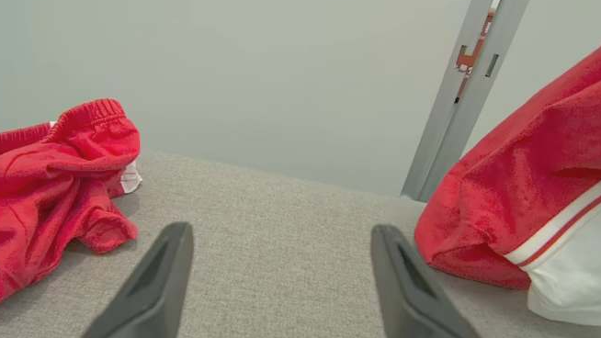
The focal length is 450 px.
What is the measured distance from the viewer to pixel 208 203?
379mm

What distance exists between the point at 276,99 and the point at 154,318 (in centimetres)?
68.8

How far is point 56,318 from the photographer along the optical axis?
0.769 ft

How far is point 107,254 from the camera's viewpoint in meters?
0.290

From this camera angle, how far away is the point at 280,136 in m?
0.774

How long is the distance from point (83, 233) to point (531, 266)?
0.966ft

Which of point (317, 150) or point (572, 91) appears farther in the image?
point (317, 150)

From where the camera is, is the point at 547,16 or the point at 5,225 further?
the point at 547,16

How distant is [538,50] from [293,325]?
639 millimetres

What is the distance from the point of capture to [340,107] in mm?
754

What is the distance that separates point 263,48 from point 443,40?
0.892 ft

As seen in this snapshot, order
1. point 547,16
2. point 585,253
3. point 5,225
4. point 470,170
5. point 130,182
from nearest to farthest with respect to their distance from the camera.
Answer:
point 5,225
point 585,253
point 470,170
point 130,182
point 547,16

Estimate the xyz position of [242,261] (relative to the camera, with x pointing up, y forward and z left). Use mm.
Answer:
(-65, 312, 41)

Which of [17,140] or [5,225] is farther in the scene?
[17,140]

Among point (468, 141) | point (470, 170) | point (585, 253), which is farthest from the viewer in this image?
point (468, 141)

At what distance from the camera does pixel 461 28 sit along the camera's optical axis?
2.316 ft

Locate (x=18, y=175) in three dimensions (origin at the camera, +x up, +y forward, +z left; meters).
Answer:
(-0.003, 0.244, 0.160)

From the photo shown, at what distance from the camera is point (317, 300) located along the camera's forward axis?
29.1 centimetres

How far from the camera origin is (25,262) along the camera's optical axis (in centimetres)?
23.1

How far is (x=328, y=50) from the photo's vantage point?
71.9 centimetres

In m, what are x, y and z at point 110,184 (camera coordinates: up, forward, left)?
(-0.011, 0.330, 0.143)

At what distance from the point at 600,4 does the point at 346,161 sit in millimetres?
427

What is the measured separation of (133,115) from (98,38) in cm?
13.0
